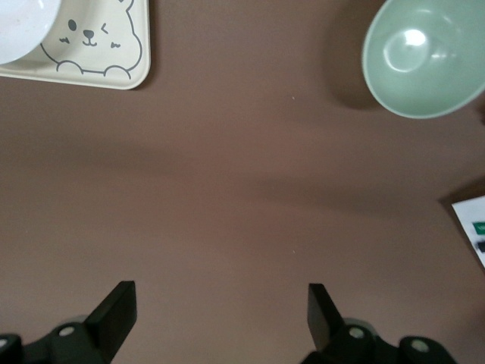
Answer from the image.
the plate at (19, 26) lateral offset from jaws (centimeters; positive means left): 23
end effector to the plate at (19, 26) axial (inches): 7
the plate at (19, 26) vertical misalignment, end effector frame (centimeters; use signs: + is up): 21
